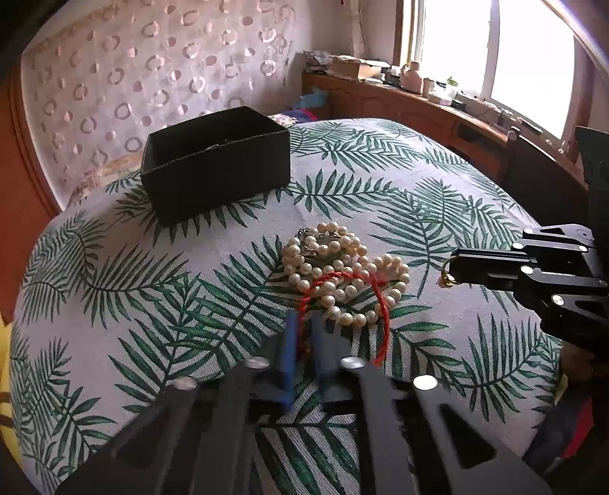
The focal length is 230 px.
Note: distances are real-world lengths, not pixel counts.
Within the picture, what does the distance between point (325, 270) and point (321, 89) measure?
6.776 feet

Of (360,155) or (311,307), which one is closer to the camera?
(311,307)

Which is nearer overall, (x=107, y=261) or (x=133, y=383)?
(x=133, y=383)

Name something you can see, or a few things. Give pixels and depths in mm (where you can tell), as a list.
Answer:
- pearl necklace (339,267)
- red cord bracelet (382,303)
- open black box (217,164): 164 mm

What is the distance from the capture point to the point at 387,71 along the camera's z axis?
4.244ft

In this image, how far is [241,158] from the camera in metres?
0.172

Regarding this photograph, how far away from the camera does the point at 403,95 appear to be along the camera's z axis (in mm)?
1065

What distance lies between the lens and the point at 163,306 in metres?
0.132

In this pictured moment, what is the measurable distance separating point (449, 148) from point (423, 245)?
1249mm

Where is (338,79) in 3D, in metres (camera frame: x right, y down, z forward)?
(0.269, -1.385, 1.404)

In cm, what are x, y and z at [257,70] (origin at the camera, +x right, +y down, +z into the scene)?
(-39.3, -160.3, 148.4)

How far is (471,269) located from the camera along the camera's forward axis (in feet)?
0.364

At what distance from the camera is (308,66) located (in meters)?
1.638

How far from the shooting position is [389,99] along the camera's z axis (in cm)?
116.5

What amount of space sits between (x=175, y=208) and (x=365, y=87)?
5.471 feet

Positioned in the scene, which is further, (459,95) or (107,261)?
(459,95)

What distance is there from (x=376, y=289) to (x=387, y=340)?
3.1 centimetres

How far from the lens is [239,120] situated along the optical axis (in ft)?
0.813
